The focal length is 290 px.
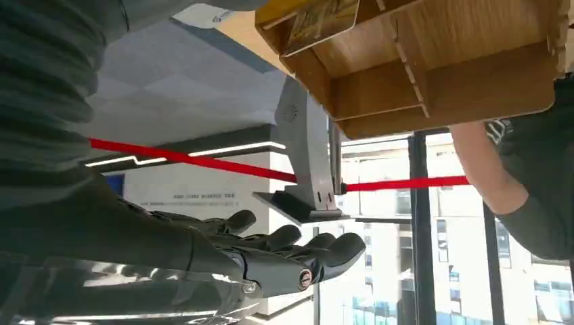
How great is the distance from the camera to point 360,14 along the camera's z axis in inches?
8.81

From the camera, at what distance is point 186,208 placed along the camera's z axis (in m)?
3.929

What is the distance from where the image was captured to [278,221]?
3326 millimetres
